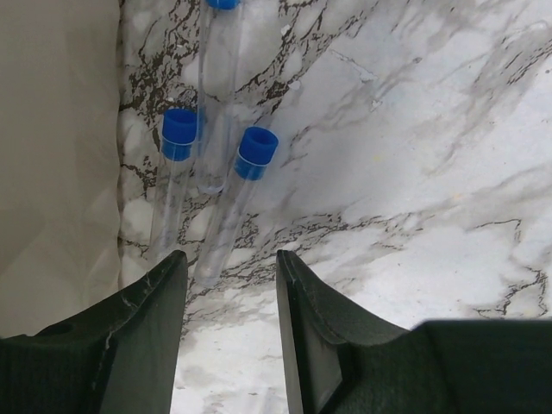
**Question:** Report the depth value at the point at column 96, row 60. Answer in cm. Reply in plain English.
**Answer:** It's 13 centimeters away.

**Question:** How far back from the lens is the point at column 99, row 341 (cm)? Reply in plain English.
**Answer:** I'd estimate 6 centimeters.

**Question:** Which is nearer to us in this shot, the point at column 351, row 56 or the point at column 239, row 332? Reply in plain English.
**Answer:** Pretty sure it's the point at column 351, row 56.

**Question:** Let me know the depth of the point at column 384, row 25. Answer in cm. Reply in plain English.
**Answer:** I'd say 11 centimeters.

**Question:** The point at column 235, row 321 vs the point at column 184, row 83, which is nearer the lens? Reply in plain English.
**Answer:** The point at column 184, row 83.

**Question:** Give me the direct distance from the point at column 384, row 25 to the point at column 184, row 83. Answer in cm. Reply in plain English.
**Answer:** Approximately 7 centimeters.

